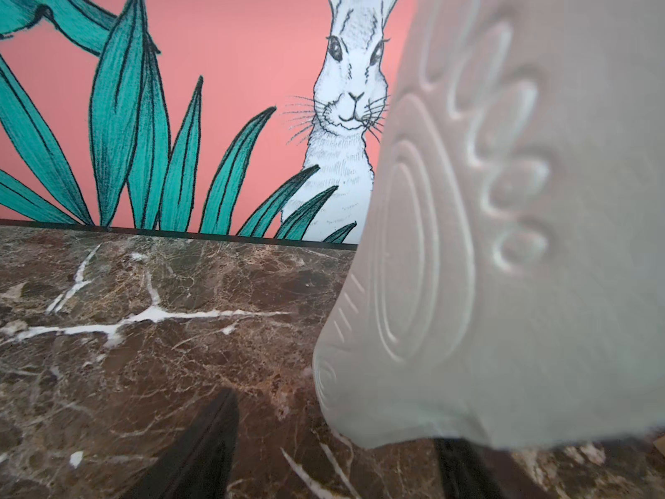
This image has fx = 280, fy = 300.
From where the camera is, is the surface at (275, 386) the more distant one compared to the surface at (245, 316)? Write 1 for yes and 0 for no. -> 0
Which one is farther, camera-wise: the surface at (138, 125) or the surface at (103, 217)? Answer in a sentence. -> Given the surface at (138, 125) and the surface at (103, 217), the farther one from the lens is the surface at (103, 217).
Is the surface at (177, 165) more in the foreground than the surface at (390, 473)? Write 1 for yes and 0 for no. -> 0
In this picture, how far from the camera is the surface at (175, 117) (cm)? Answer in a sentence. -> The z-distance from the camera to the surface at (175, 117) is 24.4 cm.
